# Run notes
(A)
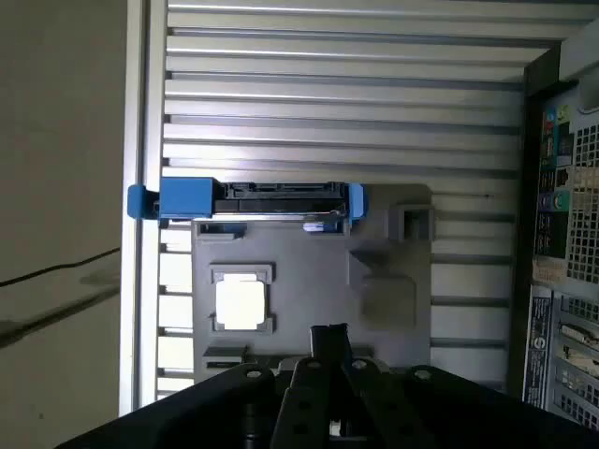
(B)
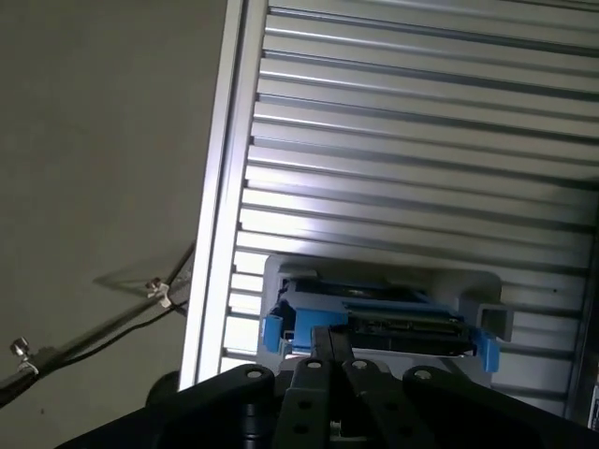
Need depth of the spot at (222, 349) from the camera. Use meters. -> 0.349
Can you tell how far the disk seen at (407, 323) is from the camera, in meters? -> 0.193
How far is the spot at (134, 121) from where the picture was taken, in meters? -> 1.165
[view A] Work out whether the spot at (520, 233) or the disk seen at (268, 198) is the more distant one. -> spot at (520, 233)
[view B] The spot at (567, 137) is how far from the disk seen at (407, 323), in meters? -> 0.283
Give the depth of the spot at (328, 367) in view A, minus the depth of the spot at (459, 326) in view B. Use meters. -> -0.074
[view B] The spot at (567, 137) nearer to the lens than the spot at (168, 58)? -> yes
